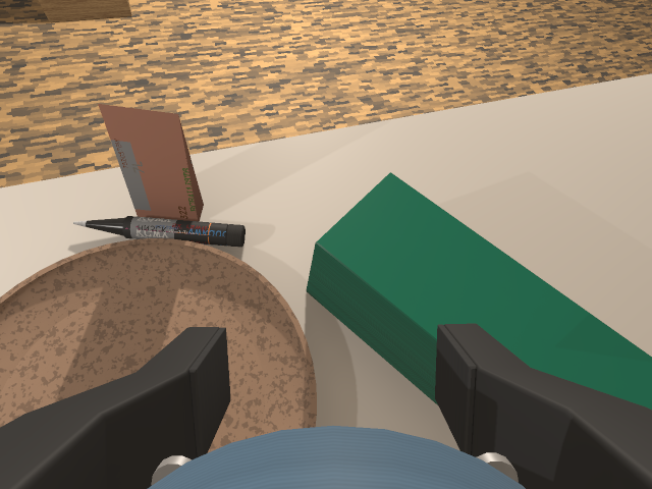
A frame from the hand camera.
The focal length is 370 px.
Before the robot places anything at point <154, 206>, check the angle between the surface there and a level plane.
Approx. 78°.

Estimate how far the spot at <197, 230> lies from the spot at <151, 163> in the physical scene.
Approx. 2.2 in.

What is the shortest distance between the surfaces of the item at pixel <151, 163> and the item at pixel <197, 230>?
Approx. 0.2 in.

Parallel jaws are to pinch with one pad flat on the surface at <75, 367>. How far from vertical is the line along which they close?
Approx. 0°.

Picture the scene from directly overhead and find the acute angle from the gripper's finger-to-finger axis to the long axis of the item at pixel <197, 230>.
Approx. 2°.

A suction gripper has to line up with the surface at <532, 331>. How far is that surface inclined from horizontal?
Approx. 0°.

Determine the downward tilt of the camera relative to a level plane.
Approx. 60°.

